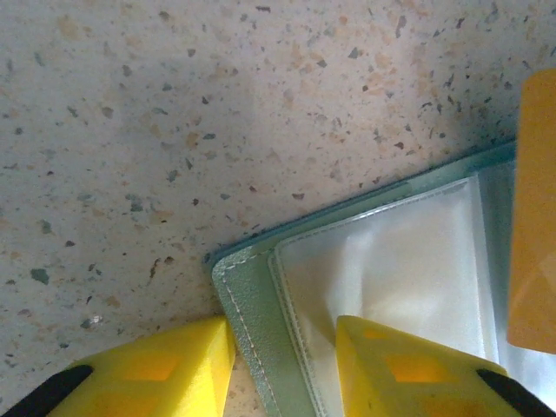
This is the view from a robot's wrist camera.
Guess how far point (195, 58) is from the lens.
roughly 2.9 in
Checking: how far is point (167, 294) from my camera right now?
roughly 3.4 in
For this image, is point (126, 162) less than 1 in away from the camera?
no
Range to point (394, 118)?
roughly 3.5 in
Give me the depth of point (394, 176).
roughly 3.7 in
